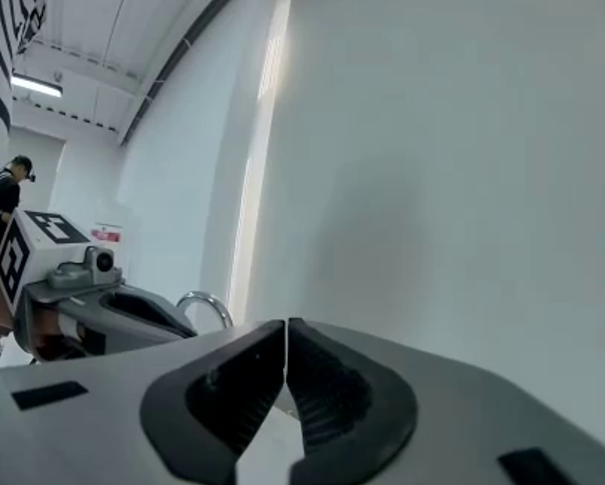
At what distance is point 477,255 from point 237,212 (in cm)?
61.6

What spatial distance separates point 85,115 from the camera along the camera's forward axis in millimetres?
2315

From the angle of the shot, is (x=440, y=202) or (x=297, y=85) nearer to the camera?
(x=440, y=202)

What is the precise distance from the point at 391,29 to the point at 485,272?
65.4 centimetres

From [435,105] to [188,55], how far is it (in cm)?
186.8

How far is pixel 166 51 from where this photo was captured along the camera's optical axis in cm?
126.5

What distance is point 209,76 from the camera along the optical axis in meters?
0.844

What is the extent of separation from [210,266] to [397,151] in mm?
564

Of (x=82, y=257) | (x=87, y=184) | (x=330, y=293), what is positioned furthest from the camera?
(x=87, y=184)

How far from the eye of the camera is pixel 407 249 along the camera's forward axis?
16.72 inches

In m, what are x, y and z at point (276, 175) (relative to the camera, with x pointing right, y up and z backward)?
(-0.080, 0.206, -0.665)

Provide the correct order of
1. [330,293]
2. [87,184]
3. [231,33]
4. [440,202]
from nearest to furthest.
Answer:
[440,202] < [330,293] < [231,33] < [87,184]

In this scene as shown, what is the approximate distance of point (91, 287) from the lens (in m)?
0.150

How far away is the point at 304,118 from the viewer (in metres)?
0.614

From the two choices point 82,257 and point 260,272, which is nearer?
point 82,257

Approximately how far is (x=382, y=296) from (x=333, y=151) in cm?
36.6

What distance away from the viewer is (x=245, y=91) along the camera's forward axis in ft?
2.135

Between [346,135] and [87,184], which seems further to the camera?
[87,184]

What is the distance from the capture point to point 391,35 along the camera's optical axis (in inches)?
17.41

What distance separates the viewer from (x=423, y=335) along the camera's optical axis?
392 millimetres

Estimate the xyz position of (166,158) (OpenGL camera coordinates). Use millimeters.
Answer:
(-711, 418, -992)

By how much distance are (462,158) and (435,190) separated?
81mm

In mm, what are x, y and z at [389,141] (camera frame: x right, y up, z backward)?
(199, 221, -454)
